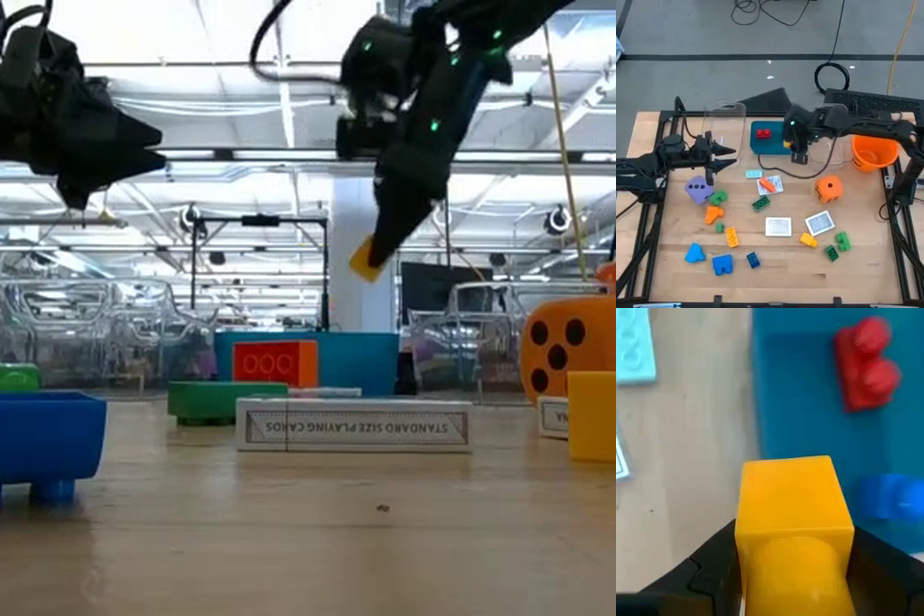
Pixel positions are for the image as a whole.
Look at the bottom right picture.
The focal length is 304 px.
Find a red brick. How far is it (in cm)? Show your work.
Position in the image: (868, 373)
Edges: (837, 370), (887, 359)
Size in the image = √((887 - 837)² + (370 - 359)²) = 51 px
Real size ≈ 3.9 cm
Depth = focal length × real size / size in the image = 304 × 3.9 / 51 = 23.2 cm
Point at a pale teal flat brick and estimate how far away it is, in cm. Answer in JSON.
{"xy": [629, 346], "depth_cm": 21.4}
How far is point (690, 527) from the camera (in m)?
0.223
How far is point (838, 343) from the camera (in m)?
0.237
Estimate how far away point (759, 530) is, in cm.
7.7
